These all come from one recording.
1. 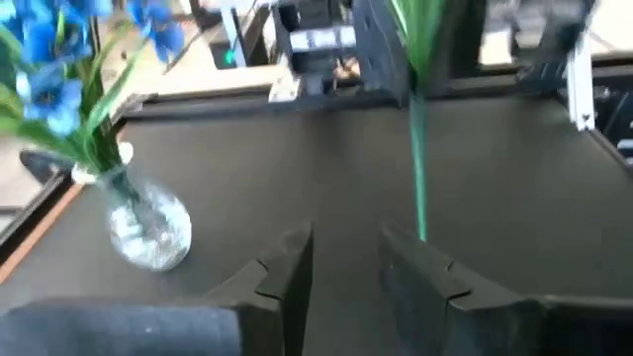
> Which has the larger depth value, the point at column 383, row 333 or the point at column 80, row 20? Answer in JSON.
{"value": "point at column 383, row 333"}
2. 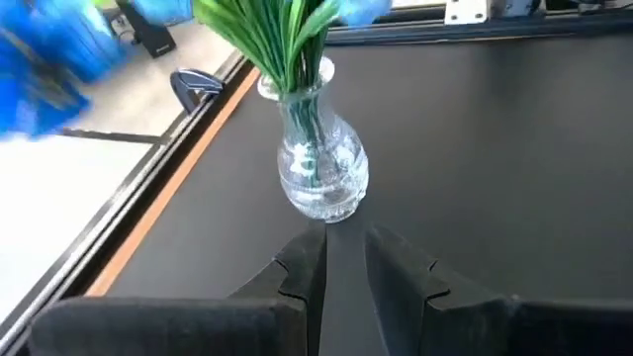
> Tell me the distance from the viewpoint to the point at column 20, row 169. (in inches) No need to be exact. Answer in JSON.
{"value_in": 90}
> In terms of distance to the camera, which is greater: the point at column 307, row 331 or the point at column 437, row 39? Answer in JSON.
{"value": "point at column 437, row 39"}
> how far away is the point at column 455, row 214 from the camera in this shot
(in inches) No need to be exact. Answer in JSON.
{"value_in": 10}
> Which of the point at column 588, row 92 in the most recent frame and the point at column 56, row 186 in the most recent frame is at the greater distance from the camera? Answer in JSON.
{"value": "point at column 56, row 186 in the most recent frame"}
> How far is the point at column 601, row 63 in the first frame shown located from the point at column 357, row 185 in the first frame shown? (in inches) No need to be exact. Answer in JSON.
{"value_in": 18}
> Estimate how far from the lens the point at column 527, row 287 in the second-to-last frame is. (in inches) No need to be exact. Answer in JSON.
{"value_in": 11}
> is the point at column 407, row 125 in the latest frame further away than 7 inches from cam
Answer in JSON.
{"value": true}
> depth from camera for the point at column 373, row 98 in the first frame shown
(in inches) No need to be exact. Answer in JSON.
{"value_in": 21}
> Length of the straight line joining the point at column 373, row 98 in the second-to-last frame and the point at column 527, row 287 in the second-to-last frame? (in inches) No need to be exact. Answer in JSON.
{"value_in": 14}
